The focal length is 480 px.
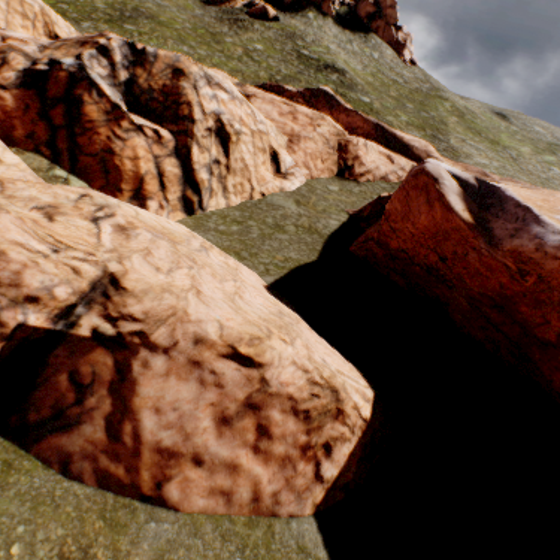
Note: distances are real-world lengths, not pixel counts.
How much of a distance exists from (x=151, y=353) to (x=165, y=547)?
3.95 metres

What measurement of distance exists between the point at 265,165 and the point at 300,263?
26.2ft

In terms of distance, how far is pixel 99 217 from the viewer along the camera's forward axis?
1412 centimetres

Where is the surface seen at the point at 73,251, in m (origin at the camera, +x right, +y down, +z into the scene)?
(-5.12, -0.77, 12.34)

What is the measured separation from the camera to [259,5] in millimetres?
59877

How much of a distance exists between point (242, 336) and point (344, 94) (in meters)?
40.2

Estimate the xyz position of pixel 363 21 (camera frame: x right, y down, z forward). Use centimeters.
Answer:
(1281, -3961, 6913)

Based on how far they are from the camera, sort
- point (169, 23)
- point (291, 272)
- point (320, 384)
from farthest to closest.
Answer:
point (169, 23) → point (291, 272) → point (320, 384)

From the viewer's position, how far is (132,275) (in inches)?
490

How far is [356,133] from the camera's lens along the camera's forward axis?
3537 centimetres

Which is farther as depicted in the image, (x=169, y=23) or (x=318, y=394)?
(x=169, y=23)

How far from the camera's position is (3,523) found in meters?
9.86

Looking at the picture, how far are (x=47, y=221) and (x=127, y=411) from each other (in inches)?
222

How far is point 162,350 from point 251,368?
2.18 metres

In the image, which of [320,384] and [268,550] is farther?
[320,384]

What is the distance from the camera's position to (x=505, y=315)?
16.3 meters

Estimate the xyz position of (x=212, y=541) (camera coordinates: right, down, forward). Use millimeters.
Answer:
(-1341, 5324, 10492)

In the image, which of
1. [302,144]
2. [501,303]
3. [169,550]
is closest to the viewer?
[169,550]

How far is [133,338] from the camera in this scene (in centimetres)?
1170

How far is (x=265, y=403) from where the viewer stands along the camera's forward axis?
38.9ft

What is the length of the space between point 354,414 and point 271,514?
296 cm

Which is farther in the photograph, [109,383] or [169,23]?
[169,23]

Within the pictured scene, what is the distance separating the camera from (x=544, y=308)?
1414cm
